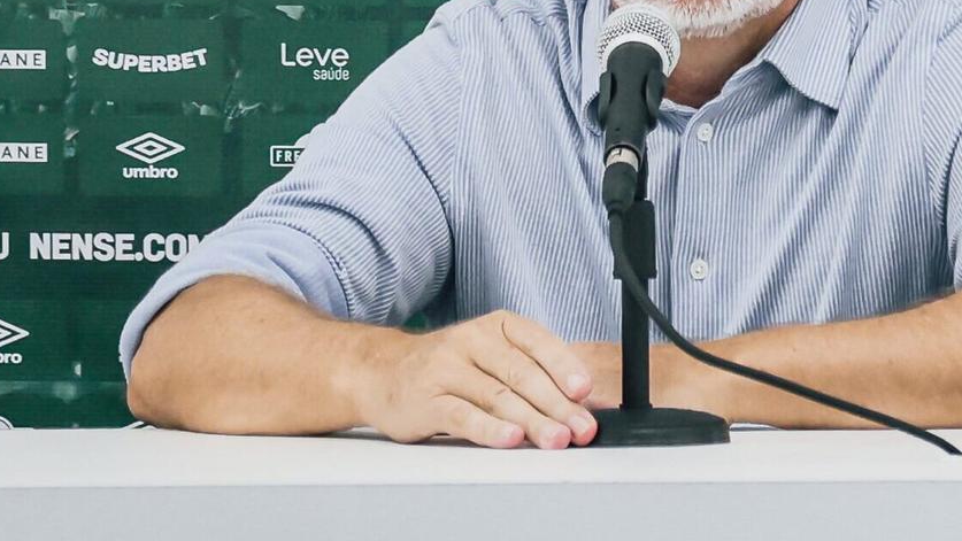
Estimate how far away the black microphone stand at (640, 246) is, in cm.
365.1
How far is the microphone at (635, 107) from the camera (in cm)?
365.8
